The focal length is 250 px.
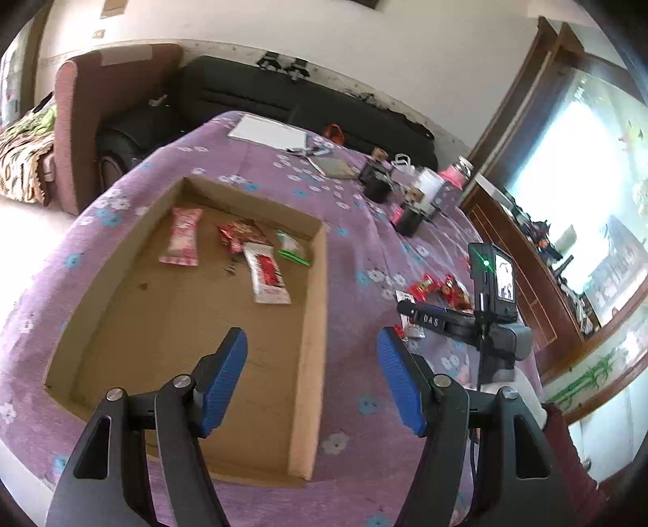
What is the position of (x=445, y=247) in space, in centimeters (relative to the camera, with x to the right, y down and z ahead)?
(31.3, -4.5, 52.7)

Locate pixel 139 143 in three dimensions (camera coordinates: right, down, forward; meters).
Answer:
(-0.838, -0.596, 0.895)

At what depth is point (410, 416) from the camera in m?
0.070

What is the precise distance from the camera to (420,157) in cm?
155.0

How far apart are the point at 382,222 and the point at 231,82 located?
4.670ft

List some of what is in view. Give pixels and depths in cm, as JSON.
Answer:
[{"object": "loose red packets", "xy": [440, 289], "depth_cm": 40.2}, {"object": "box", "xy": [265, 274], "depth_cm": 26.4}]

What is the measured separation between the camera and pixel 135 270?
0.213 metres

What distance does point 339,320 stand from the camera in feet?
0.937

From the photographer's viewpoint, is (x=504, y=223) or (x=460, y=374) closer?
(x=460, y=374)

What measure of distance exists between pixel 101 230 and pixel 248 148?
1.229 ft

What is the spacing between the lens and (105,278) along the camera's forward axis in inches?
6.74

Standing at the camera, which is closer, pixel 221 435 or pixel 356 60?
pixel 221 435

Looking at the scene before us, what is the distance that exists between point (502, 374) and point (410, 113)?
1.900 m

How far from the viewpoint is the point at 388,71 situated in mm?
1302

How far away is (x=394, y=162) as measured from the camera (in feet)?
4.798

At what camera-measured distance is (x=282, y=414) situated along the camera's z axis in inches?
7.37

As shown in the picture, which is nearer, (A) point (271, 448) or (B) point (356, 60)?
(A) point (271, 448)

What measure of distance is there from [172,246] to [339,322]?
0.676ft
